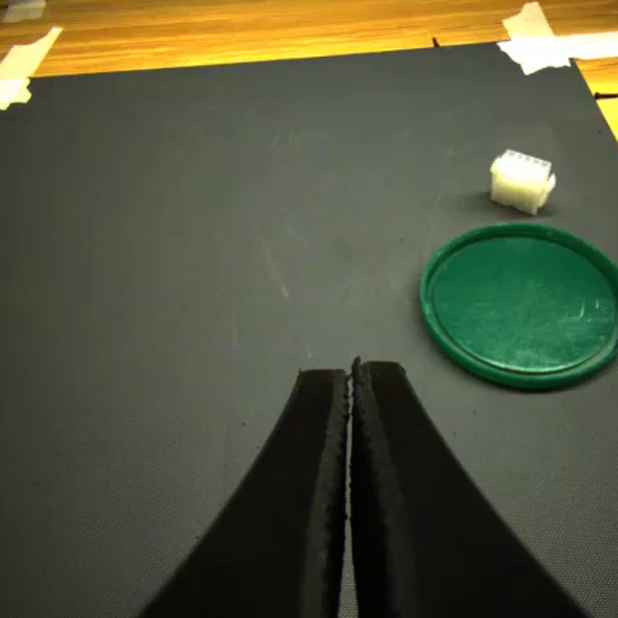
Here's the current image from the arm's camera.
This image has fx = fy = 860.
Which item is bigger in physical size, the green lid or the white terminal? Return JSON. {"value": "green lid"}
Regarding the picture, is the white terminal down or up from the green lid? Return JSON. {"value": "up"}
